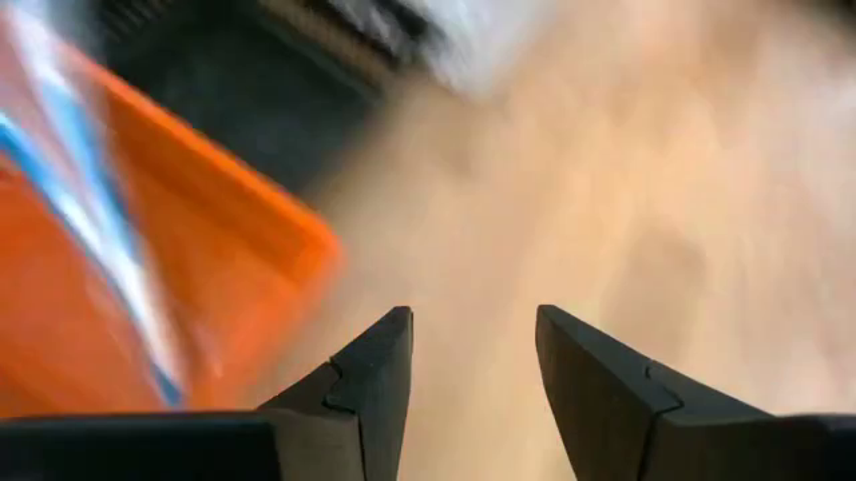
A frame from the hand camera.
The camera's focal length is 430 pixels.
For the fingers to line up with the orange plastic bin seen at (201, 254), the hand should shift 11.0 cm to the left.
Relative to where the gripper currently aims, the black bin seen at (254, 87) lies 10.1 cm to the left and 5.6 cm up.
The horizontal offset in the image from the tool tip to the blue-and-white wrapped toothbrush seen at (92, 229) is 13.1 cm to the left.
